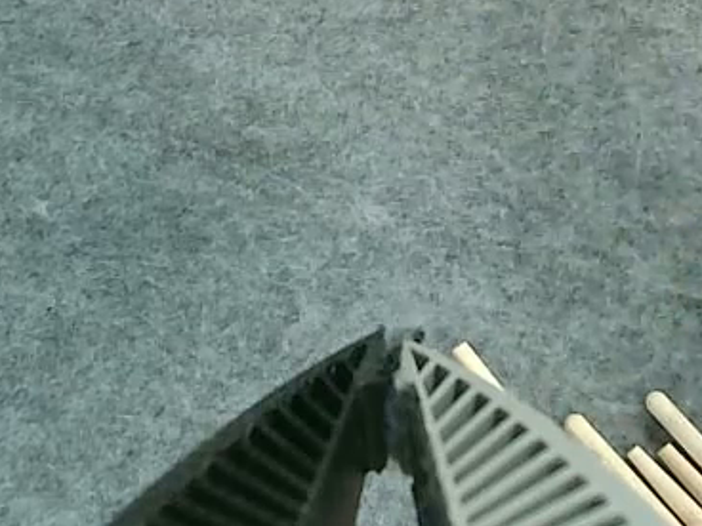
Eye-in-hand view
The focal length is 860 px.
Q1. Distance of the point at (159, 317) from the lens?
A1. 22.2 cm

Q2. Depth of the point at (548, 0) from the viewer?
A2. 24.2 cm

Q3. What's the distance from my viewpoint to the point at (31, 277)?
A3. 22.8 cm

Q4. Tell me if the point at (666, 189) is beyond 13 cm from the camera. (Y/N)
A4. Y

